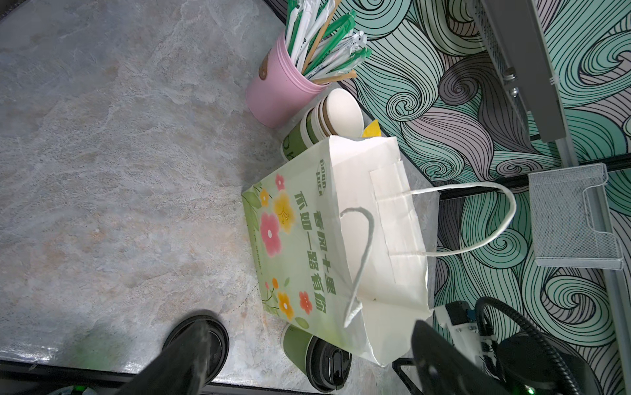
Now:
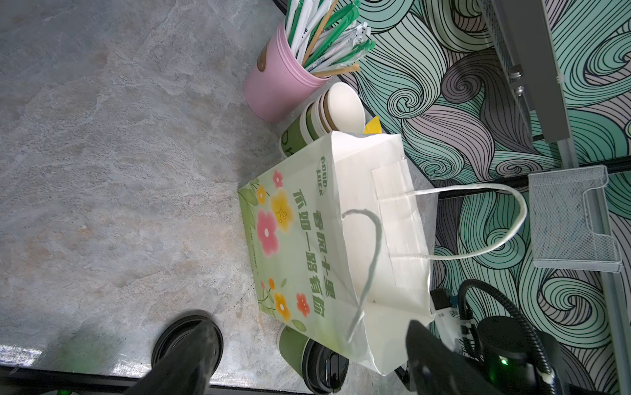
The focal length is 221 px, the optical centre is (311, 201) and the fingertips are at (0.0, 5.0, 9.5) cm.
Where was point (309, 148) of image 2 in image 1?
[308, 152]
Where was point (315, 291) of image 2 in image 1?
[316, 288]
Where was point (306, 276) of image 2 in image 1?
[308, 274]
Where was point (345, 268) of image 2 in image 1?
[344, 265]
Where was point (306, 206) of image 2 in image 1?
[307, 207]
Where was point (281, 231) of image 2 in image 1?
[284, 231]
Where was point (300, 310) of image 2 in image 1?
[302, 307]
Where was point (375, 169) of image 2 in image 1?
[373, 171]
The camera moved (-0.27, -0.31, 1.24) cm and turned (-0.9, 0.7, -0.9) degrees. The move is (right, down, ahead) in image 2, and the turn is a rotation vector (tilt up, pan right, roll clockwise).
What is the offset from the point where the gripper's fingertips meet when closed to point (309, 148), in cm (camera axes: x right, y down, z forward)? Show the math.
Match in image 1: (308, 152)
Lens distortion: small
Corrected for the turn = (308, 152) rotated by (0.9, -0.7, 0.9) degrees = (306, 148)
Parallax in x = 306 - 309 = -3 px, too small to triangulate
Depth ~ 22.0 cm
Right of the camera ~ -0.2 cm
Down from the camera ~ -4.9 cm
Offset = (right, down, depth) - fingertips = (-0.2, -4.9, 22.0) - (0.0, 5.0, 9.5) = (-0.2, -9.9, 12.5) cm
Between the fingers? no
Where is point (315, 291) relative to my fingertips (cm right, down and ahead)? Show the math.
Match in image 1: (316, 288)
Lens distortion: small
Corrected for the turn = (316, 288) rotated by (0.9, -0.7, 0.9) degrees = (312, 284)
Parallax in y = 284 - 291 = -7 px, too small to triangulate
Depth ~ 24.6 cm
Right of the camera ~ 0.5 cm
Down from the camera ~ 9.3 cm
Offset = (right, down, depth) - fingertips = (0.5, 9.3, 24.6) - (0.0, 5.0, 9.5) = (0.5, 4.3, 15.1) cm
Between the fingers? no
